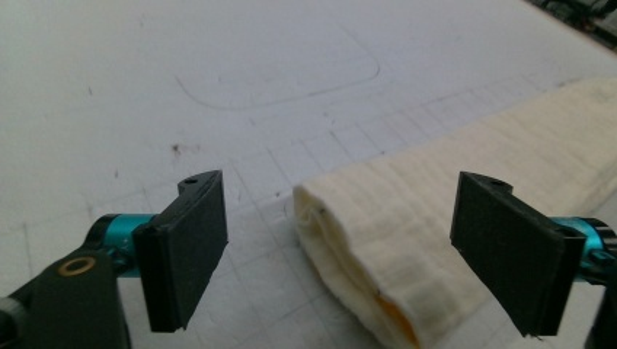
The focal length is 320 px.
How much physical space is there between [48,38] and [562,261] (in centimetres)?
24.6

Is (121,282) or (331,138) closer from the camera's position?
(121,282)

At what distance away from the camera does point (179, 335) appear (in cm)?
10.3

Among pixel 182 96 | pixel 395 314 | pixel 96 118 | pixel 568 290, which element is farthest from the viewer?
pixel 182 96

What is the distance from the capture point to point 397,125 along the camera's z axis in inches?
7.77

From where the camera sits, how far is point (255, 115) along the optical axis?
17.5cm

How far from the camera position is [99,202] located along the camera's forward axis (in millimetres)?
125

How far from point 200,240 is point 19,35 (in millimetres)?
187

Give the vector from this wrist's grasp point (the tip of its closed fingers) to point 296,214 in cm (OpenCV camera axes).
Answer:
(-1.5, 1.0, 2.4)

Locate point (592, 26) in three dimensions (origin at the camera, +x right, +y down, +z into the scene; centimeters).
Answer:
(234.2, -121.8, 259.3)

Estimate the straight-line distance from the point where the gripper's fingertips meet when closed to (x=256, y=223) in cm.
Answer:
4.0

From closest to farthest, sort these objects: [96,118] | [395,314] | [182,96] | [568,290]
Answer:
[568,290] → [395,314] → [96,118] → [182,96]

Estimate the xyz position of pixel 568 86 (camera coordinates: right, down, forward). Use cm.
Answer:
(23.2, -7.9, 28.0)

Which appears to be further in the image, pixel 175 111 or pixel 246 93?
pixel 246 93

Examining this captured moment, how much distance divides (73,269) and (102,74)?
145 mm

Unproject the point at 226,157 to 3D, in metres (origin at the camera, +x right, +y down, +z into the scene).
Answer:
(-0.040, -0.008, 0.153)

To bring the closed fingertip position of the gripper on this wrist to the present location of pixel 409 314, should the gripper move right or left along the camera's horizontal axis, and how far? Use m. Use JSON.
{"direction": "right", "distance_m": 0.019}

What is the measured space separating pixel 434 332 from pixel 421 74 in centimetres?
20.2

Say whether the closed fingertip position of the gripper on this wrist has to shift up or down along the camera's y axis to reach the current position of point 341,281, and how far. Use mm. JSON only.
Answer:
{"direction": "down", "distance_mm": 29}

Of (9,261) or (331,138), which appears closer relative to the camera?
(9,261)

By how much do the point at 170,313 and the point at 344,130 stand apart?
140 mm

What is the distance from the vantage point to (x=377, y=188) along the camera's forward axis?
0.13 metres

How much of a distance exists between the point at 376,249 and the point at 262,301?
47mm

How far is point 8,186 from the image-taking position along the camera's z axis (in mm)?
121

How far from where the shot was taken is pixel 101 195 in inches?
4.99

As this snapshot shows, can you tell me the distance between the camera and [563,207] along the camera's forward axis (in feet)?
0.58

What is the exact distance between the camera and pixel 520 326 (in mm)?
69
